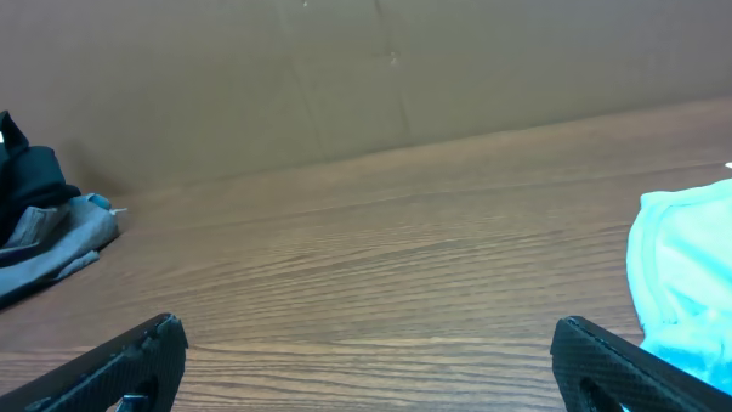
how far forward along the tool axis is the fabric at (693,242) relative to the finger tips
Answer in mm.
Looks like 200 millimeters.
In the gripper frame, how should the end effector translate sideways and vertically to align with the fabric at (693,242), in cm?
You'd move 26.2 centimeters right and 9.7 centimeters down.
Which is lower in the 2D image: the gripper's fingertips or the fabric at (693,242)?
In the 2D image, the gripper's fingertips appear lower than the fabric at (693,242).
